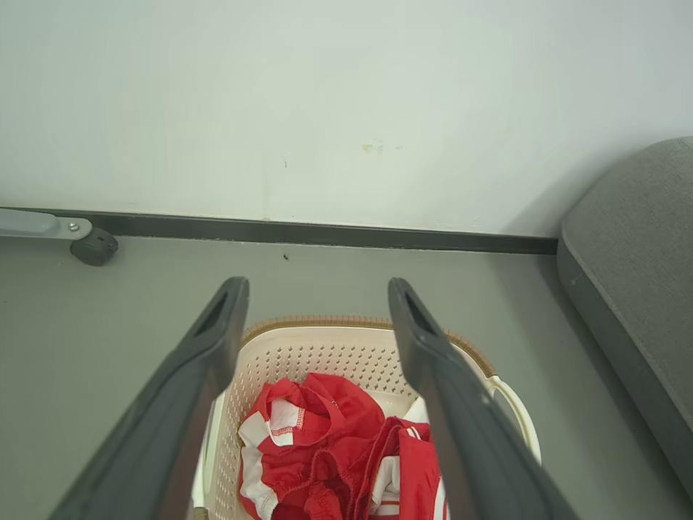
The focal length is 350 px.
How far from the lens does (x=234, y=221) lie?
578 mm

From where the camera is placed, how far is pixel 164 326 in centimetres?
47.0

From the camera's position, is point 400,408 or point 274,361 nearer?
point 274,361

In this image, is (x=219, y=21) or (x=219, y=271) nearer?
(x=219, y=21)

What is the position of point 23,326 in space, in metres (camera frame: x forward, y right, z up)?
(0.419, -0.440, -0.089)

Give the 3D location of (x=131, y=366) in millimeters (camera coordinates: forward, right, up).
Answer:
(424, -282, -140)

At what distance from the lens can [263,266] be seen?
1.909 ft

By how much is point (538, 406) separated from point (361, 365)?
0.300m

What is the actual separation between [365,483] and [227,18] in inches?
20.10

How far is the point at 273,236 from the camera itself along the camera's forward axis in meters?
0.611

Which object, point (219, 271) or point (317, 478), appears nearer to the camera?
point (317, 478)

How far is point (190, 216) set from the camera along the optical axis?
55.8 cm

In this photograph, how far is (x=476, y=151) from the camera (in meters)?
0.556

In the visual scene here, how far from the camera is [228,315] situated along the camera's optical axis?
0.087m

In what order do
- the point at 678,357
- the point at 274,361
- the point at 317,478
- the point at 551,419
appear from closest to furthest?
the point at 317,478 < the point at 274,361 < the point at 678,357 < the point at 551,419

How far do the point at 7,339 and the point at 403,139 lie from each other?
610 mm

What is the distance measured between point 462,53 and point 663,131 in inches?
15.10

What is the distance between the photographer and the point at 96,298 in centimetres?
47.2

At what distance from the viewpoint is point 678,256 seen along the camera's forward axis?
468 millimetres

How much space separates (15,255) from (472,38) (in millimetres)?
715

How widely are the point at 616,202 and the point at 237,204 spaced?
58.4 cm

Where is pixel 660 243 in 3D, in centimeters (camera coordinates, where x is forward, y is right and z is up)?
(48.9, 42.2, 2.3)

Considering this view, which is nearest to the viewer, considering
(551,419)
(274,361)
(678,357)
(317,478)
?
(317,478)
